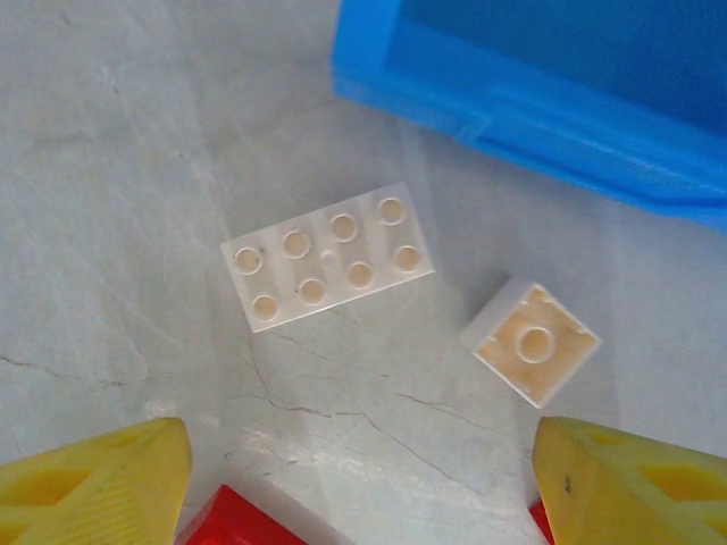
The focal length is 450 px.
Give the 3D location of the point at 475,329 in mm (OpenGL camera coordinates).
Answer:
(42, -20, -160)

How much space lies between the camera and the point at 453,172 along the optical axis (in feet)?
0.529

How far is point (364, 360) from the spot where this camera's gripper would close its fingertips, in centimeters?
7.7

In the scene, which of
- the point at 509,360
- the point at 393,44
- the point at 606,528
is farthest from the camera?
the point at 509,360

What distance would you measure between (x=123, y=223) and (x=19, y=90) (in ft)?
0.182

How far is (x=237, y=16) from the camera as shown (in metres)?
0.151

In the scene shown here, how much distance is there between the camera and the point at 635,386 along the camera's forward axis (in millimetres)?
175

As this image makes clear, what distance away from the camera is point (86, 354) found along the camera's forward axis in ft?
0.543

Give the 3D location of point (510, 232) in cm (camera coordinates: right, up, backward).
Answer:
(5.7, 1.6, -16.5)

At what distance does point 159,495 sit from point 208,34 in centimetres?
14.2

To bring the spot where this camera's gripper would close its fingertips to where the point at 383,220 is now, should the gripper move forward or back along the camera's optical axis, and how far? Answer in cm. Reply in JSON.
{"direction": "forward", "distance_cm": 4.9}

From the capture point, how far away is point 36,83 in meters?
0.152

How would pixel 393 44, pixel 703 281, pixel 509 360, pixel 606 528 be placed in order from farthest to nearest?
pixel 703 281 → pixel 509 360 → pixel 393 44 → pixel 606 528

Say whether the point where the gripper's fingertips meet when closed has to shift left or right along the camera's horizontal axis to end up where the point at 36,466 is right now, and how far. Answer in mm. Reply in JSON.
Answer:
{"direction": "left", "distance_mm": 52}

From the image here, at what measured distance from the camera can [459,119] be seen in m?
0.114

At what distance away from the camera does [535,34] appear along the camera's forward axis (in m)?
0.152

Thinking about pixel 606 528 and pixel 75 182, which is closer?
pixel 606 528

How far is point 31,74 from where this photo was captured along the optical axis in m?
0.151

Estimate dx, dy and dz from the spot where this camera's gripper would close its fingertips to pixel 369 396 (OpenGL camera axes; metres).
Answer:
(0.004, -0.012, -0.079)

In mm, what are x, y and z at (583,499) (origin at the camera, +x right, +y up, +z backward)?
(38, -38, -75)

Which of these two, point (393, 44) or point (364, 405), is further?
point (364, 405)

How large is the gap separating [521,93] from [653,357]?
0.129 metres

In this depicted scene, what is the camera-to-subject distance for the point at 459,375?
0.564 ft

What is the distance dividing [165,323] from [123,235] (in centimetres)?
3.5

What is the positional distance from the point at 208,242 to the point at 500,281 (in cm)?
10.9

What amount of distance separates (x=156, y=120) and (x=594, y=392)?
0.635 ft
